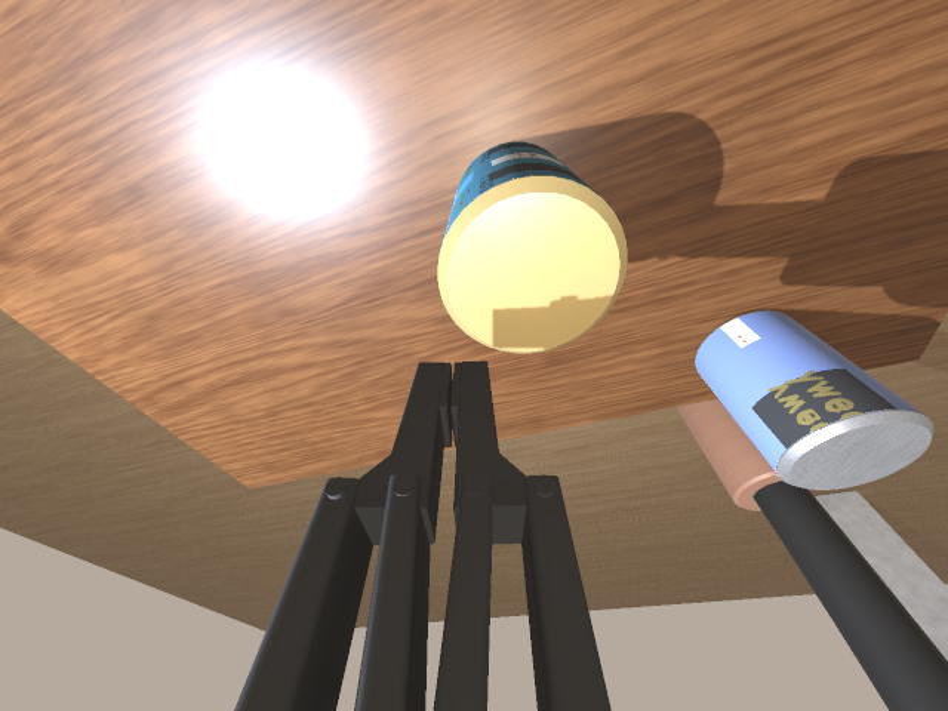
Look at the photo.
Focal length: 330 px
Compare the can at (529, 252) and the can at (809, 405): which is nearer the fingertips? Tell me briefly. -> Go with the can at (529, 252).
lateral delta fingertips to the point at (728, 243)
Measure in centimetres. Tell me briefly. -> My estimate is 17.9 cm right.
how far ahead along the gripper direction is the point at (646, 379)
Measure in centimetres. Tell me briefly. -> 14.0 cm more.
Quick one: is the point at (646, 379) leftward of the tool tip? True or false? -> false
Could you estimate how far the point at (864, 461) is from the fingertips of the gripper (centimetres)? Tell me briefly. -> Distance is 25.1 cm.
